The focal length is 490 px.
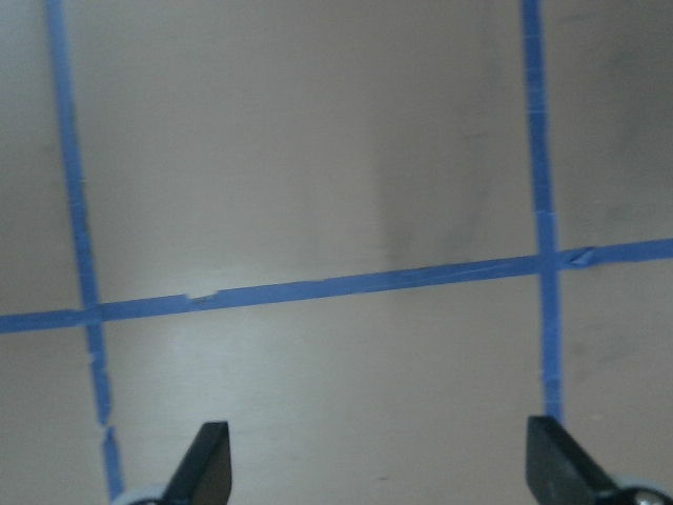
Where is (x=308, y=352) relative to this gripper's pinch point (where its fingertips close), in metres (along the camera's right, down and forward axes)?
(-0.028, -0.005, 0.103)

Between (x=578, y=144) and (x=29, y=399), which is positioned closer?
(x=578, y=144)

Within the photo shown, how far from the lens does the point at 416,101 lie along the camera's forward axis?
24.8 cm

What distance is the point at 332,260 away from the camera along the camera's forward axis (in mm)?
258

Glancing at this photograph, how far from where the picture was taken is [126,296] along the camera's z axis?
0.869 ft

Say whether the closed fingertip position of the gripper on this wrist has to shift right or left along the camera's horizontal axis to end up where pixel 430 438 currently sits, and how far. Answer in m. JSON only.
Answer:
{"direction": "right", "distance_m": 0.038}

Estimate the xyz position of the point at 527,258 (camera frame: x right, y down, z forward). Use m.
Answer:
(0.098, 0.002, 0.253)

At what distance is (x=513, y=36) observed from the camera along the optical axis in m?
0.242

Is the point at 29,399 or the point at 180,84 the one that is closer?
the point at 180,84

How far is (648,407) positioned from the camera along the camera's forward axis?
25.8 cm

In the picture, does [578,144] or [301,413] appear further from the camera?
[301,413]

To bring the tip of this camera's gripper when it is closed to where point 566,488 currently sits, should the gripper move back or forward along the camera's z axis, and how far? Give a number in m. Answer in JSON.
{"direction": "back", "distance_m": 0.041}

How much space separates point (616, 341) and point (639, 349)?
1.3 cm

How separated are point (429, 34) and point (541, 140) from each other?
0.077 metres

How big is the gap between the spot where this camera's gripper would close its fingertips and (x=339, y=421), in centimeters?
11.2

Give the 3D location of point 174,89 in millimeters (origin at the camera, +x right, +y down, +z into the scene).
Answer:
(-85, -85, 253)

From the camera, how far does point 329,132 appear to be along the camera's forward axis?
0.251 m

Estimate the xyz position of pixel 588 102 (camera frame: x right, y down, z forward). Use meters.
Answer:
(0.125, -0.076, 0.244)

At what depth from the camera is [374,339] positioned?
261 millimetres

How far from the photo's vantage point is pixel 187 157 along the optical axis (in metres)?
0.256

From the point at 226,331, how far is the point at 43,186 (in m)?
0.125

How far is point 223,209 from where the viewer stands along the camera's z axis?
0.846 ft

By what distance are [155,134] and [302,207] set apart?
0.086 meters

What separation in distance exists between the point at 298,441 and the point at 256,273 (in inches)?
3.78

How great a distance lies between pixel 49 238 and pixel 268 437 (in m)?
0.161
